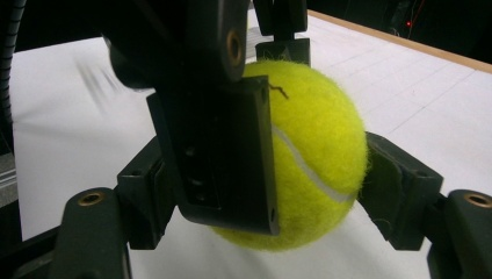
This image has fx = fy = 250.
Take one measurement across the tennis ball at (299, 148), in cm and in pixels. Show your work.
Actual size: about 5.5 cm
Opposite edges: (279, 250), (315, 70)
Apparent size = sqrt((315 - 279)^2 + (250 - 70)^2) = 184 px
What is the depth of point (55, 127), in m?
0.22
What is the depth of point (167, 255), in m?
0.14
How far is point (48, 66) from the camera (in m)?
0.31
